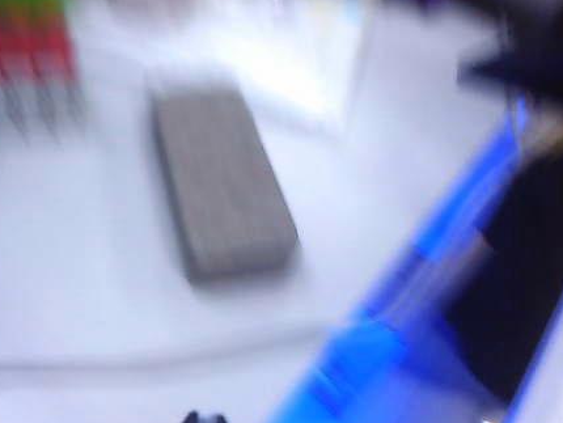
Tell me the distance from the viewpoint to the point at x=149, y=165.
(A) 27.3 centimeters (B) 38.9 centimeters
B
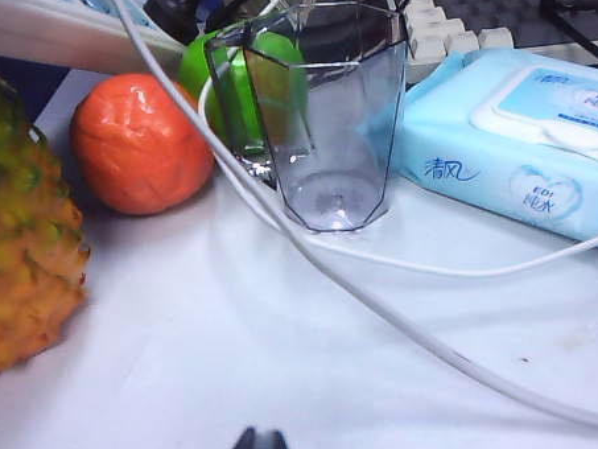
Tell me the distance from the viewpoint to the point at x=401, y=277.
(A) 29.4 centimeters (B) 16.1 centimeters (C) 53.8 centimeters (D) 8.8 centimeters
A
